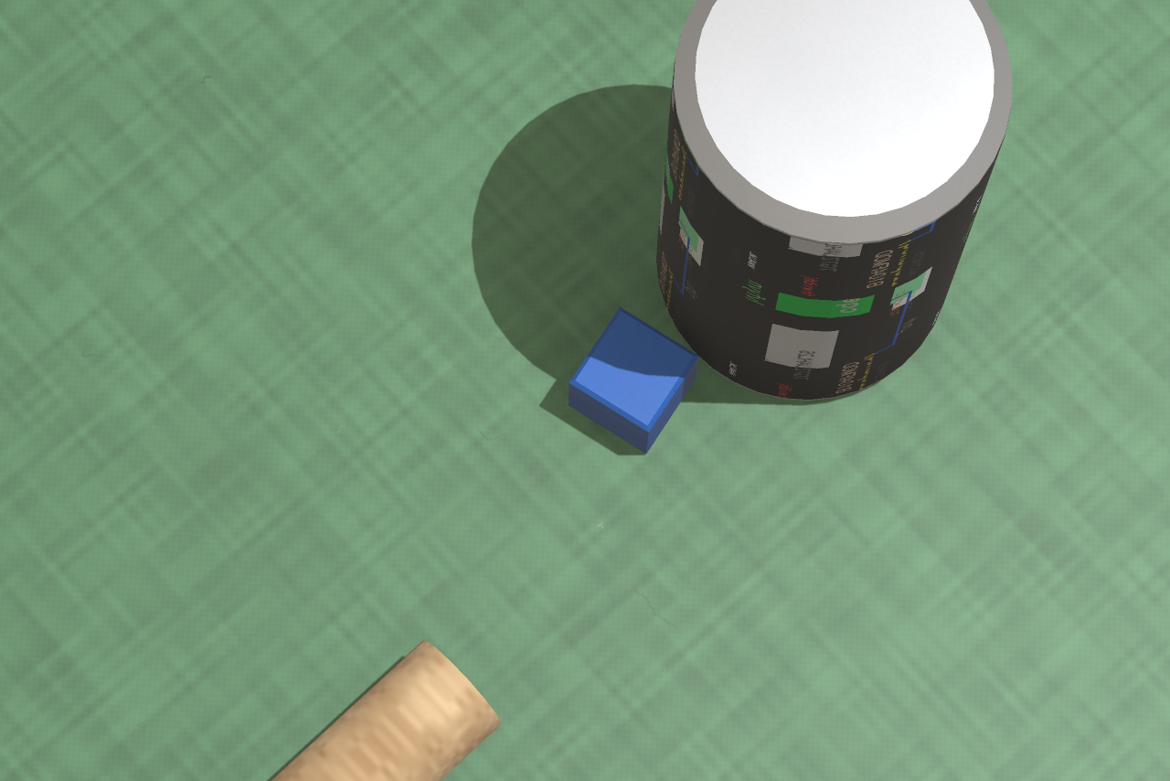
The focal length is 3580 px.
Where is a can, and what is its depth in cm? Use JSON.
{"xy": [824, 182], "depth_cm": 68.7}
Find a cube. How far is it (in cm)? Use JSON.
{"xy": [632, 379], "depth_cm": 78.1}
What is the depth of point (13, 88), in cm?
82.0
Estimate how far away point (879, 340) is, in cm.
76.2
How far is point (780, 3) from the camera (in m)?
0.70
